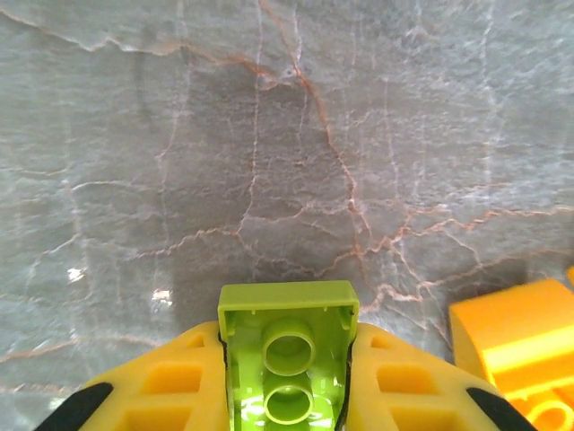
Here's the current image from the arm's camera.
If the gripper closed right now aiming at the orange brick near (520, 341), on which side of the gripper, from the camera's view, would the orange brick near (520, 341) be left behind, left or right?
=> right
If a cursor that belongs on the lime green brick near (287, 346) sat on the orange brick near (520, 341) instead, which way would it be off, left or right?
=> right
